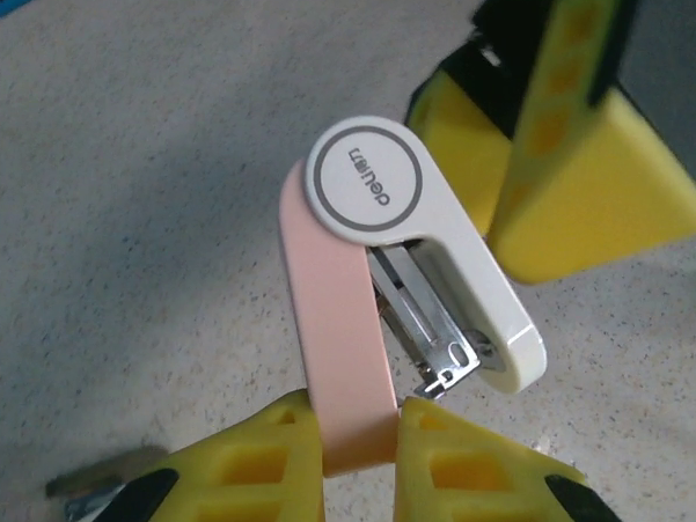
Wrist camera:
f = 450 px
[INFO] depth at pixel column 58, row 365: 28.4 centimeters.
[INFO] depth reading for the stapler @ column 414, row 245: 9.0 centimeters.
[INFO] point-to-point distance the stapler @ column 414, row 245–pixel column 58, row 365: 28.4 centimeters.
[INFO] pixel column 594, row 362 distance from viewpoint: 33.3 centimeters.
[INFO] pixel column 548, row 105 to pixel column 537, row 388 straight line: 27.3 centimeters.
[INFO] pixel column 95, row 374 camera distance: 28.4 centimeters.
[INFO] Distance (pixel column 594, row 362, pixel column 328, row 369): 31.9 centimeters.
